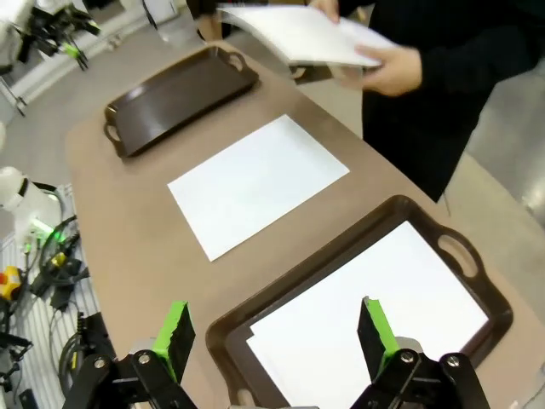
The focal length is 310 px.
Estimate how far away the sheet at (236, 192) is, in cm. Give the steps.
Real size ≈ 29.1 cm
Opposite edges: (189, 223), (316, 142)
Size in the image = sqrt((316 - 189)^2 + (223 - 142)^2) = 151 px
Depth = focal length * real size / size in the image = 310 * 29.1 / 151 = 59.7 cm
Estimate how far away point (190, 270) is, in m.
0.50
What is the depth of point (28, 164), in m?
2.34
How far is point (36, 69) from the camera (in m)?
2.96
